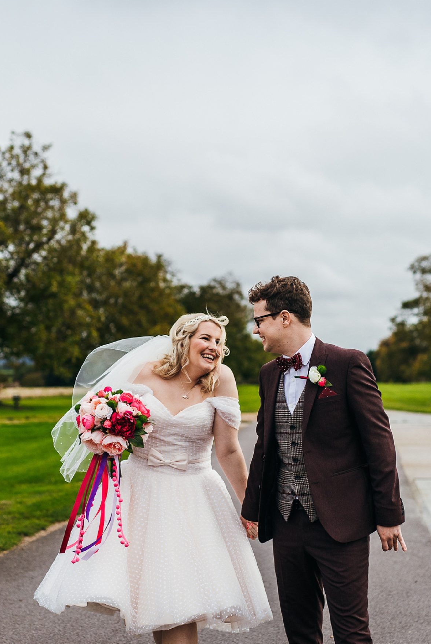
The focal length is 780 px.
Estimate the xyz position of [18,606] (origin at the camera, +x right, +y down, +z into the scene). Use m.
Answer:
(-1.61, 2.33, 6.24)

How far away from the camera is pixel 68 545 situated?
412 centimetres

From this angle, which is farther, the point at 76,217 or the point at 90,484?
the point at 76,217

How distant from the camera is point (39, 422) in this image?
3050 centimetres

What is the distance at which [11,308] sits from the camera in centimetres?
4293

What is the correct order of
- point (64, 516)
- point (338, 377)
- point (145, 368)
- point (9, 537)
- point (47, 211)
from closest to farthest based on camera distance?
1. point (338, 377)
2. point (145, 368)
3. point (9, 537)
4. point (64, 516)
5. point (47, 211)

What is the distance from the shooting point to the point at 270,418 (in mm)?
3928

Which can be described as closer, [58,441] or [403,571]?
[58,441]

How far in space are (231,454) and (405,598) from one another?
3.20 metres

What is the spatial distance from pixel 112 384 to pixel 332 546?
1579 millimetres

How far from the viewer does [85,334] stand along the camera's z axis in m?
45.7

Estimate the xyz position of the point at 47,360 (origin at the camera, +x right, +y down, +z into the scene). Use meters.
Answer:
(-9.41, 2.17, 43.52)

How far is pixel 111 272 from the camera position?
187 feet

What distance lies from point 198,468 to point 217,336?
74 centimetres

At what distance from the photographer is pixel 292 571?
3839 millimetres

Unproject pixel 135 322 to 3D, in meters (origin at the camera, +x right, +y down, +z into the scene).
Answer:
(-5.97, 0.07, 58.17)

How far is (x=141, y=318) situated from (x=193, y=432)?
2118 inches

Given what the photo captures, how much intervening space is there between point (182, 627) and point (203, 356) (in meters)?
1.44

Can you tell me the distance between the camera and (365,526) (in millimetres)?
3651

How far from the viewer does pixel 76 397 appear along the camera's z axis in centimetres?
509

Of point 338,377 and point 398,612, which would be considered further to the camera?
point 398,612

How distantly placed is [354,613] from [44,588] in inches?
63.6

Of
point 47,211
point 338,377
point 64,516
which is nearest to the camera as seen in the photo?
point 338,377
